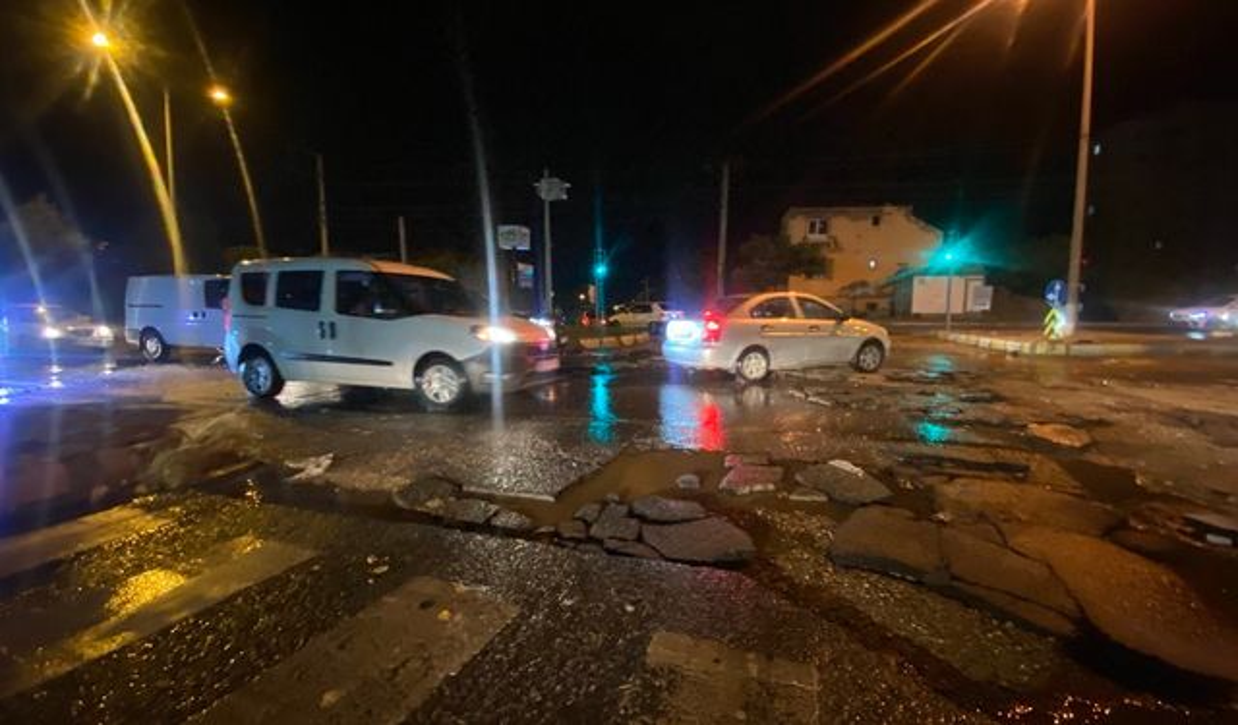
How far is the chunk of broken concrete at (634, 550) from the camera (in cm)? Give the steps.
Edge pixels: (601, 545), (658, 553)
Actual span ≈ 36.8 cm
Apparent span = √((658 - 601)² + (553 - 545)²) = 58 px
Focal length ≈ 650 px
Distance = focal length × actual span / apparent span = 650 × 36.8 / 58 = 412.4 cm
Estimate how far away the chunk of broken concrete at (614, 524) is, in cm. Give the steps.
Edge pixels: (589, 527), (639, 527)
Actual span ≈ 35.2 cm
Apparent span = 639 - 589 = 50 px
Distance = focal length × actual span / apparent span = 650 × 35.2 / 50 = 457.6 cm
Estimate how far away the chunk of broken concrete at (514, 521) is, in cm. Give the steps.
Edge pixels: (489, 519), (534, 527)
Actual span ≈ 32.7 cm
Apparent span = √((534 - 489)² + (527 - 519)²) = 46 px
Distance = focal length × actual span / apparent span = 650 × 32.7 / 46 = 462.1 cm
